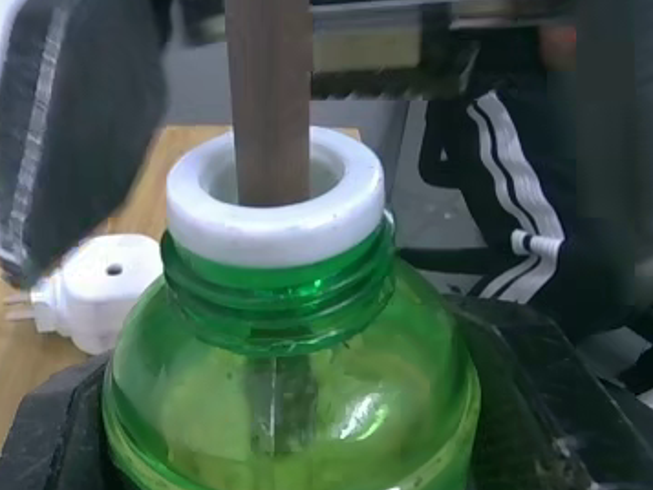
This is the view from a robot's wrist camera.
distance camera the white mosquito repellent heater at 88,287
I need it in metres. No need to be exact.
Somewhere near 0.33 metres.
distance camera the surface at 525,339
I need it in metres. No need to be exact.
Somewhere near 0.08 metres.
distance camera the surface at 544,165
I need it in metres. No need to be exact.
Somewhere near 0.86 metres.
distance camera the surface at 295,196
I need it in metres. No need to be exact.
Somewhere near 0.07 metres.
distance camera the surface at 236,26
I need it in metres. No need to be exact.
Somewhere near 0.06 metres.
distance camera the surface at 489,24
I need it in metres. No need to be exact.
Somewhere near 0.12 metres.
